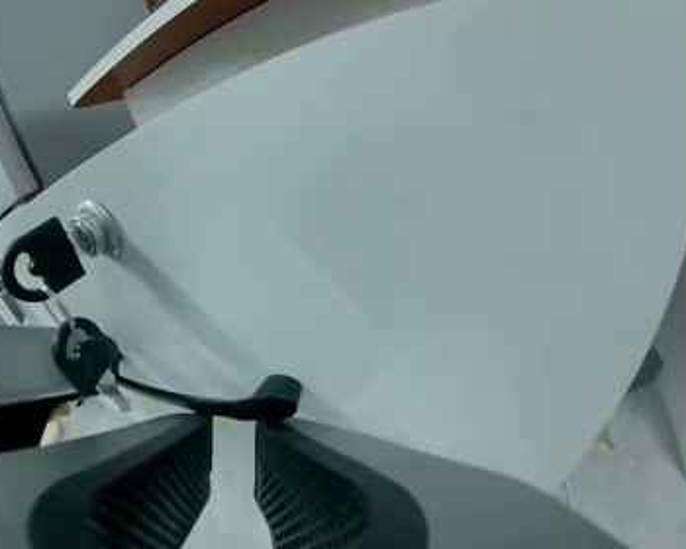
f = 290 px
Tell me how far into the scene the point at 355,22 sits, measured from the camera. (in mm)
Roughly 176 millimeters

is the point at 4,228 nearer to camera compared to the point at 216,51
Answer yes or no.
No

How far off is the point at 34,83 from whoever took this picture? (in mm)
Roughly 274 millimeters

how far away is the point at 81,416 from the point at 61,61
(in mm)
Roughly 1056 millimeters

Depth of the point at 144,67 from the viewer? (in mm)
Roughly 191 millimeters

